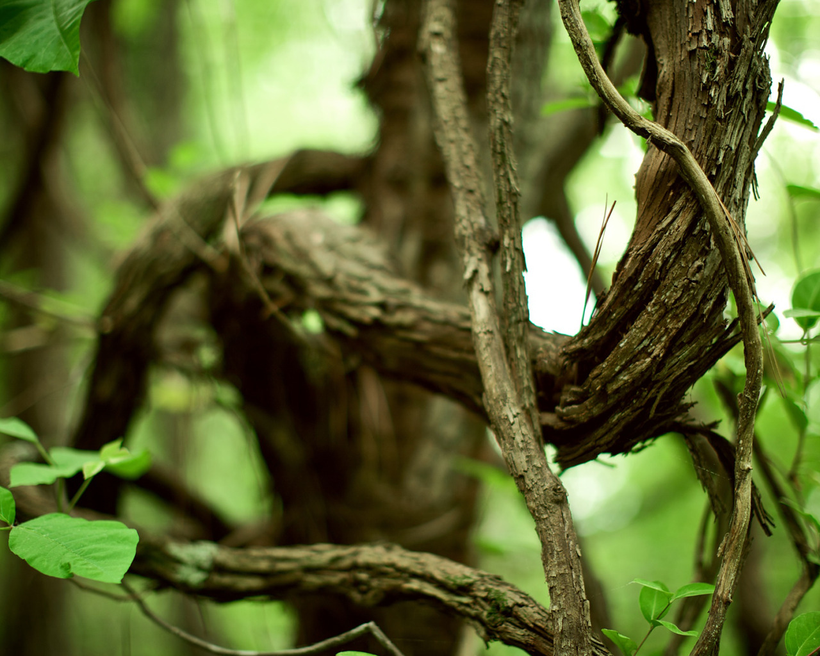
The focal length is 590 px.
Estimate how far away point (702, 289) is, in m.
0.252
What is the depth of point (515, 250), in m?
0.289
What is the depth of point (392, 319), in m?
0.398
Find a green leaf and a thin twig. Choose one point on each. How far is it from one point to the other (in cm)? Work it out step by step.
Green leaf: pixel (75, 547), depth ≈ 25.3 cm
Thin twig: pixel (595, 257), depth ≈ 26.6 cm
Difference in the image plane ≈ 26.1 cm
Depth difference = 26.6 - 25.3 = 1.3 cm
Distance = √(difference in the image plane² + depth difference²) = √(26.1² + 1.3²) = 26.1 cm
